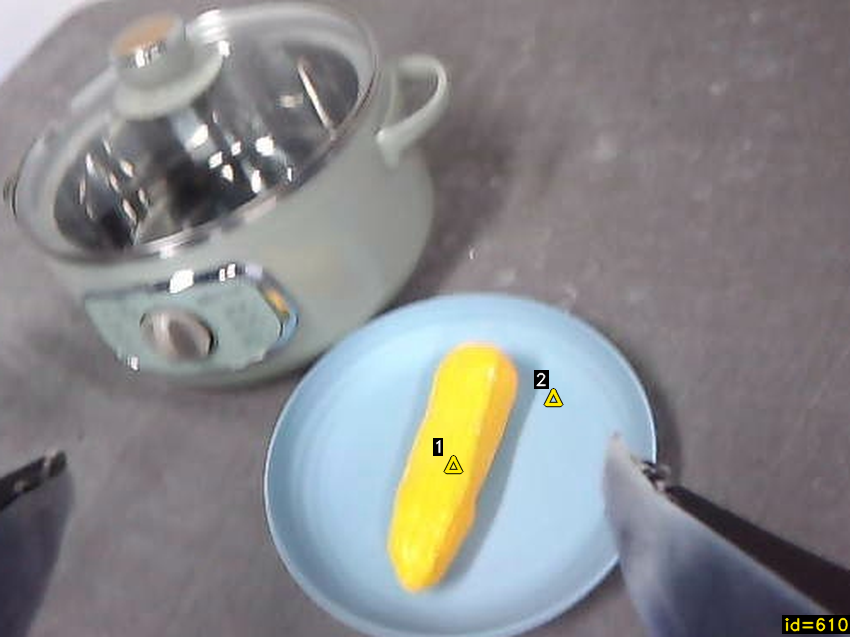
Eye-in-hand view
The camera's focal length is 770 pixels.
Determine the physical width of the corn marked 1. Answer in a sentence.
I'd estimate 39 mm.
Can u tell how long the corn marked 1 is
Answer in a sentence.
It measures roughly 131 mm.
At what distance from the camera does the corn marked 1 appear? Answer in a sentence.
The camera is 369 mm from the corn marked 1.
